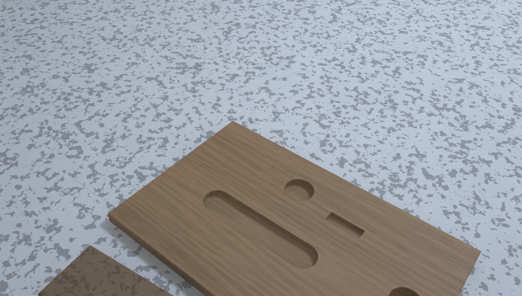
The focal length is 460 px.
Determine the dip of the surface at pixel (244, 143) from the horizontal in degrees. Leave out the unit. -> 0
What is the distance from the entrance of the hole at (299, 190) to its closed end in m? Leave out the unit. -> 0.005
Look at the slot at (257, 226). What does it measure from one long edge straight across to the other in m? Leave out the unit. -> 0.020
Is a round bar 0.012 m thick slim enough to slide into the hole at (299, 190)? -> yes
